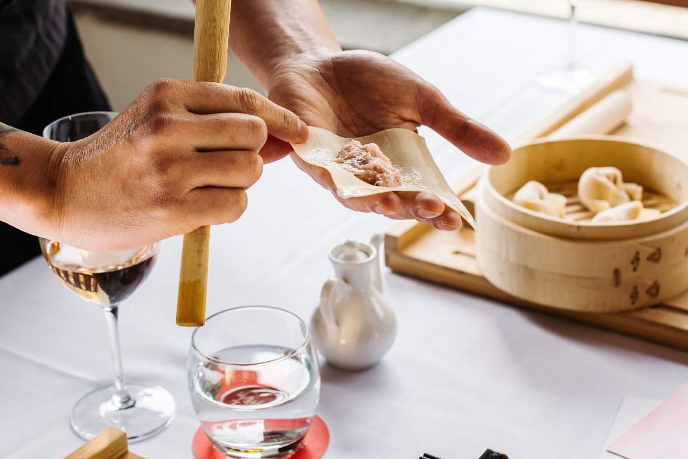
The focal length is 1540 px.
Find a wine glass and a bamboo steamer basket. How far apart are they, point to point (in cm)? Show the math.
Wine glass: at (109, 292), depth: about 98.0 cm
Bamboo steamer basket: at (587, 243), depth: about 105.5 cm
Gap across the image: about 32.3 cm
Depth gap = 105.5 - 98.0 = 7.5 cm
Straight-line distance = sqrt(gap across the image^2 + depth gap^2) = sqrt(32.3^2 + 7.5^2) = 33.2 cm
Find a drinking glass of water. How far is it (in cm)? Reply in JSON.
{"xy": [254, 382], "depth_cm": 92.7}
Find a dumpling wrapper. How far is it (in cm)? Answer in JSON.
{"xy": [400, 156], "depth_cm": 105.6}
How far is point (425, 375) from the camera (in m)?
1.036
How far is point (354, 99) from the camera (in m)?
1.107
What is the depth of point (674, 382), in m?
1.018
